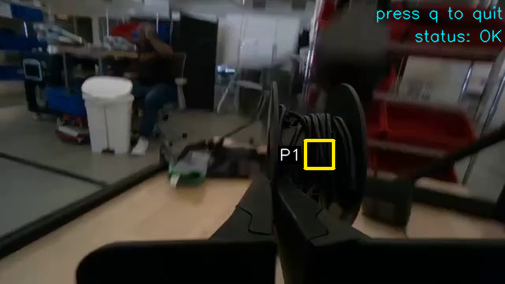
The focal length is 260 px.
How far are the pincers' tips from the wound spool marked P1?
2.7 cm
